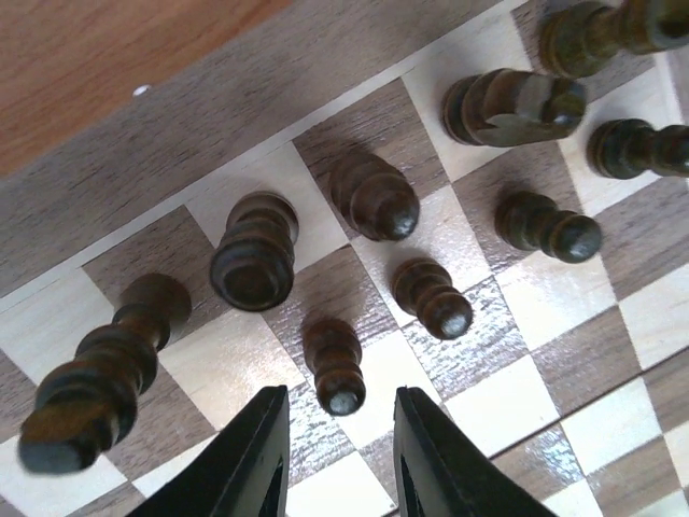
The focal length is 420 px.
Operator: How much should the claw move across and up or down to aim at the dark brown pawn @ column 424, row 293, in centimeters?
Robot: right 1.9, then up 2.3
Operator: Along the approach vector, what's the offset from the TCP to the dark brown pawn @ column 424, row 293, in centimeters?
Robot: 1.4
